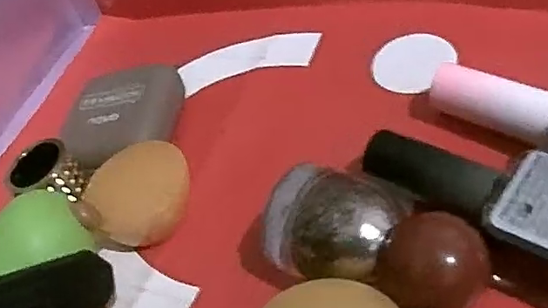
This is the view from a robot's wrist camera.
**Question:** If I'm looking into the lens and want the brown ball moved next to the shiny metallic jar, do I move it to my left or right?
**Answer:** right

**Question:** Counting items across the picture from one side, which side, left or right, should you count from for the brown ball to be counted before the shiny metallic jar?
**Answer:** right

